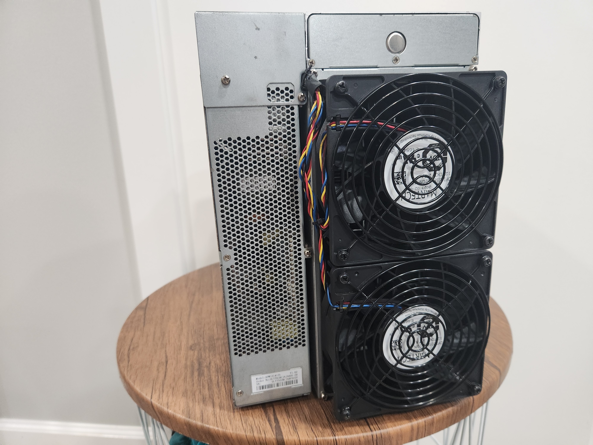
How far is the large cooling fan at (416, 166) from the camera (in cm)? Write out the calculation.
Endpoints: (416, 74), (416, 257)
Real span ≈ 12.6 cm
Span in the image = 257 - 74 = 183 px
Focal length ≈ 390 px
Distance = focal length * real span / span in the image = 390 * 12.6 / 183 = 26.9 cm
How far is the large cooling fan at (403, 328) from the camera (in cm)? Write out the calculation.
Endpoints: (415, 260), (414, 407)
Real span ≈ 11.3 cm
Span in the image = sqrt((415 - 414)^2 + (407 - 260)^2) = 147 px
Distance = focal length * real span / span in the image = 390 * 11.3 / 147 = 30.0 cm
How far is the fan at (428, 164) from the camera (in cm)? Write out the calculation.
Endpoints: (414, 74), (414, 256)
Real span ≈ 12.6 cm
Span in the image = 256 - 74 = 182 px
Distance = focal length * real span / span in the image = 390 * 12.6 / 182 = 27.0 cm
